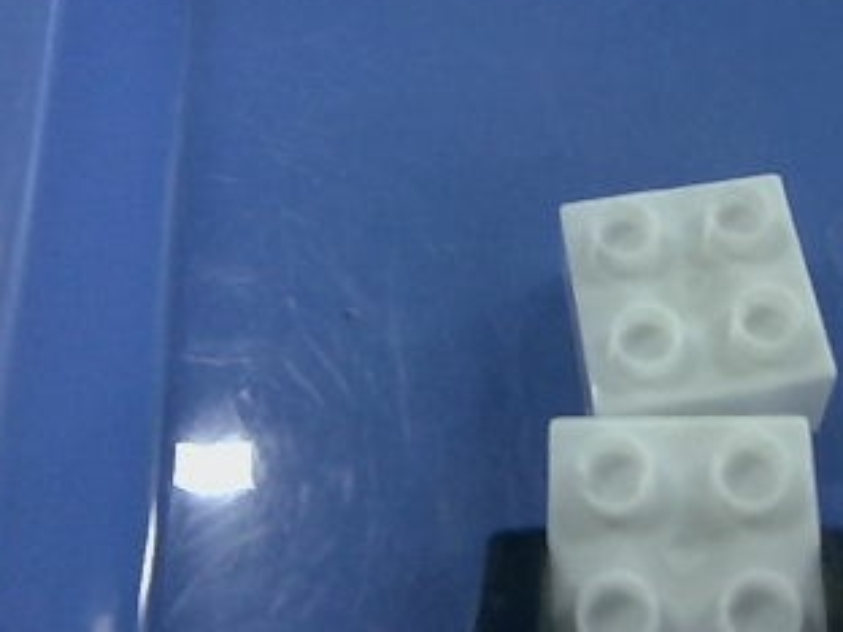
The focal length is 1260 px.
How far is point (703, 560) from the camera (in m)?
0.14
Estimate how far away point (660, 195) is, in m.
0.18
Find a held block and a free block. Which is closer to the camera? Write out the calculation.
Held block: at (687, 563), depth ~ 14.4 cm
Free block: at (693, 298), depth ~ 16.9 cm
Compare the depths: 14.4 < 16.9
Closer: held block
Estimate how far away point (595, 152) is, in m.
0.21
